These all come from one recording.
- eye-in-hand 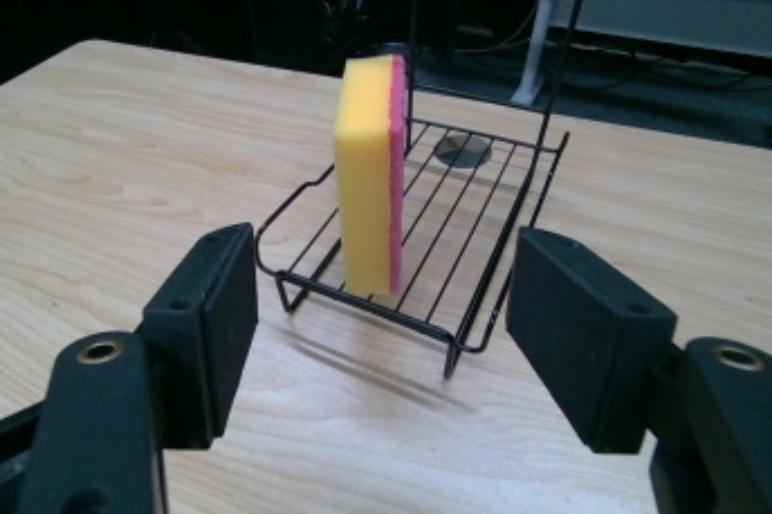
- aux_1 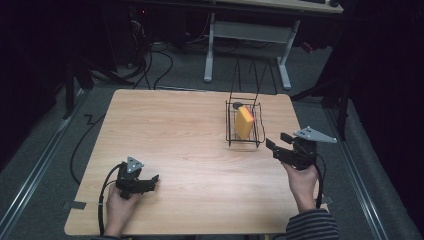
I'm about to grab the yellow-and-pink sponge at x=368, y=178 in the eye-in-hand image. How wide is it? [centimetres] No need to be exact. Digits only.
3
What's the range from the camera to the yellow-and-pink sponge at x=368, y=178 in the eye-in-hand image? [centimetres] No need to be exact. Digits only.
22
